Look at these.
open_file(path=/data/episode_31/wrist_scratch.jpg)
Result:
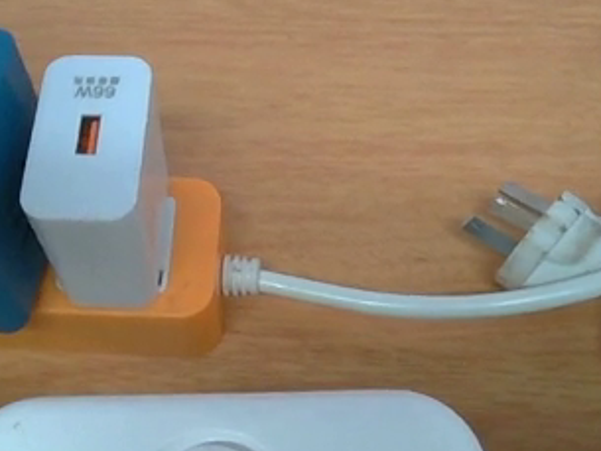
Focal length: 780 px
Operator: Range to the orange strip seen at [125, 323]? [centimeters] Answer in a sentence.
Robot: The camera sees the orange strip seen at [125, 323] at a depth of 22.6 cm.
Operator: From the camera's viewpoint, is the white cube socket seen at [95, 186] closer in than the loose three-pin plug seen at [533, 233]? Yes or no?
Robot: Yes.
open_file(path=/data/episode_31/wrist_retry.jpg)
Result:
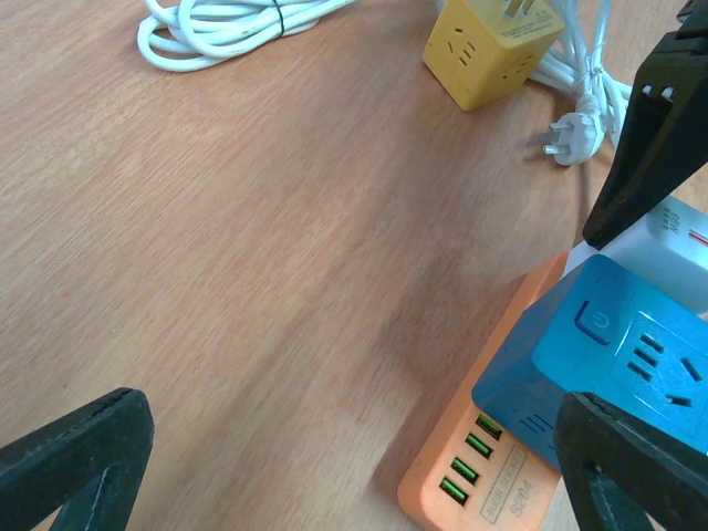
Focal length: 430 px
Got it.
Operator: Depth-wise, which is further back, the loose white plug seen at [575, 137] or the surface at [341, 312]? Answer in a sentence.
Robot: Given the loose white plug seen at [575, 137] and the surface at [341, 312], the farther one from the lens is the loose white plug seen at [575, 137].
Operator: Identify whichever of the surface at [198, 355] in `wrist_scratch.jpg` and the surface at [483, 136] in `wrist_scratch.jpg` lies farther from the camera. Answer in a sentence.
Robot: As for the surface at [198, 355] in `wrist_scratch.jpg` and the surface at [483, 136] in `wrist_scratch.jpg`, the farther away is the surface at [483, 136] in `wrist_scratch.jpg`.
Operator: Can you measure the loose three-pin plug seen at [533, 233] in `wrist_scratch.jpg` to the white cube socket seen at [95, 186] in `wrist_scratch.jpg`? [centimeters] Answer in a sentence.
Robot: The real-world distance between the loose three-pin plug seen at [533, 233] in `wrist_scratch.jpg` and the white cube socket seen at [95, 186] in `wrist_scratch.jpg` is approximately 12.9 cm.
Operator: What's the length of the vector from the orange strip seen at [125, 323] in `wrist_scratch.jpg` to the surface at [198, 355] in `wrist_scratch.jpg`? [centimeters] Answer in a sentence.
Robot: Going straight from the orange strip seen at [125, 323] in `wrist_scratch.jpg` to the surface at [198, 355] in `wrist_scratch.jpg` covers 3.0 cm.
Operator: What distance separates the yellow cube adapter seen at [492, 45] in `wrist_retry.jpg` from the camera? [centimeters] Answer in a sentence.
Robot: The depth of the yellow cube adapter seen at [492, 45] in `wrist_retry.jpg` is 26.6 cm.
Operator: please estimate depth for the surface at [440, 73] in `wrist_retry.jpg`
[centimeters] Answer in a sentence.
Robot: The z-distance from the camera to the surface at [440, 73] in `wrist_retry.jpg` is 31.4 cm.
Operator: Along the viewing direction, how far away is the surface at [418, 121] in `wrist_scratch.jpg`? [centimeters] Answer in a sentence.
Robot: Looking through the camera, the surface at [418, 121] in `wrist_scratch.jpg` is about 29.8 cm away.
